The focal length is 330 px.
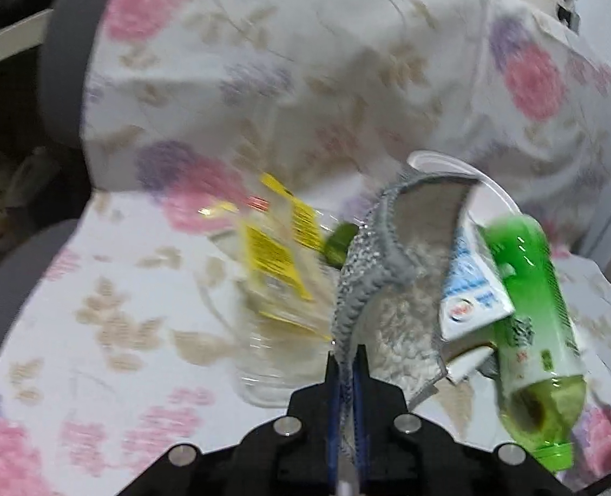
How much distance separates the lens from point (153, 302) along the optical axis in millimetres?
265

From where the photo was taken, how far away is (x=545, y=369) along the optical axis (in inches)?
6.43

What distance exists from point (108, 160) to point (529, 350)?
0.454 m

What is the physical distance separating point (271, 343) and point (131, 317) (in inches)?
4.88

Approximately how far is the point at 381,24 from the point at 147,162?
11.77 inches

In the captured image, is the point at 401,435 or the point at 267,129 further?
the point at 267,129

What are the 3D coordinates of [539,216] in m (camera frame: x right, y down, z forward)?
(0.354, -0.058, 0.418)

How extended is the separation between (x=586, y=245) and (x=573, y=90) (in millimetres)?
375

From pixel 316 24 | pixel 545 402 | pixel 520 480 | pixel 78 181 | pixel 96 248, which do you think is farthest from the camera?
pixel 78 181

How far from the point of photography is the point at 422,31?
29.7 cm

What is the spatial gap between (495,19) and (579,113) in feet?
0.606

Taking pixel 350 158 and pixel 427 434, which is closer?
pixel 427 434

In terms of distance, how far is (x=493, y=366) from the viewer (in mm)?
224

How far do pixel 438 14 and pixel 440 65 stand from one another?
0.066 meters

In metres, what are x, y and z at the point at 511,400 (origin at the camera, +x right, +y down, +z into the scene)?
(0.145, 0.107, 0.185)

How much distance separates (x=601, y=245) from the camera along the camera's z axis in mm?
479

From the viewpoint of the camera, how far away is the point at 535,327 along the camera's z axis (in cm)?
18.5

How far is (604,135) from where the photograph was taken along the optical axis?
0.333m

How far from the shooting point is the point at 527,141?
0.360 metres

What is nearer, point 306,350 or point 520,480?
point 520,480

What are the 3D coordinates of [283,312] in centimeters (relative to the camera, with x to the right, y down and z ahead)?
(-1.3, 3.8, 19.8)

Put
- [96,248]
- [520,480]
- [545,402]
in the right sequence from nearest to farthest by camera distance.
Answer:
[520,480] → [545,402] → [96,248]

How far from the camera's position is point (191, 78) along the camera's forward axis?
302 mm
